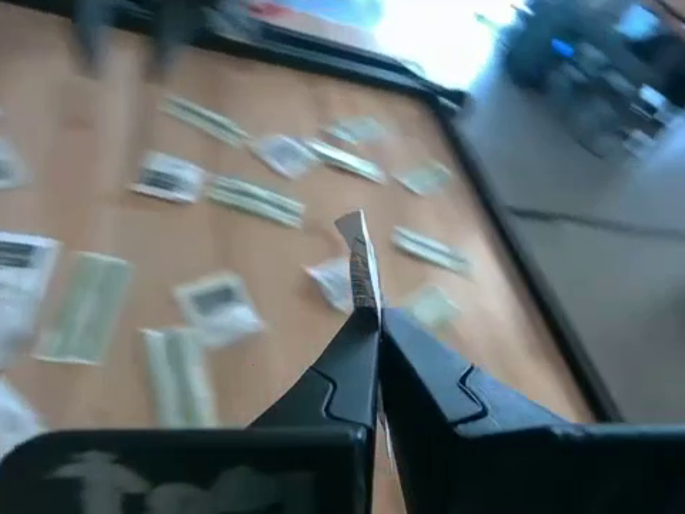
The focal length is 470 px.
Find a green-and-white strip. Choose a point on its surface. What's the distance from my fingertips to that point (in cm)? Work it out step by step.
Where the fingertips would meet: at (388, 332), depth ≈ 10.9 cm
Green-and-white strip: at (74, 343), depth ≈ 31.1 cm
Ahead = object depth − fingertip depth = 31.1 − 10.9 = 20.2 cm
Right of the fingertips ≈ -19.1 cm
Down from the fingertips ≈ 4.2 cm
Distance = √(ahead² + right² + down²) = √(20.2² + (-19.1)² + 4.2²) = 28.1 cm
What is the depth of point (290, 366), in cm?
36.4
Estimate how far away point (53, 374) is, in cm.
29.5
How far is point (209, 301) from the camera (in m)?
0.371
